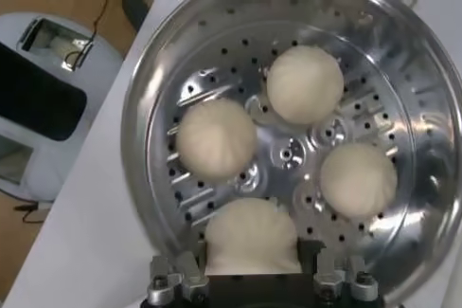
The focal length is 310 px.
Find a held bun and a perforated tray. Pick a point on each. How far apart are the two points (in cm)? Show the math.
Held bun: pixel (252, 237), depth ≈ 22.5 cm
Perforated tray: pixel (293, 153), depth ≈ 31.9 cm
Difference in the image plane ≈ 8.1 cm
Depth difference = 31.9 - 22.5 = 9.4 cm
Total distance = √(difference in the image plane² + depth difference²) = √(8.1² + 9.4²) = 12.4 cm
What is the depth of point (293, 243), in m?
0.23
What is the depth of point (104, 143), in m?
0.45
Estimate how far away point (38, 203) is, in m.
0.97
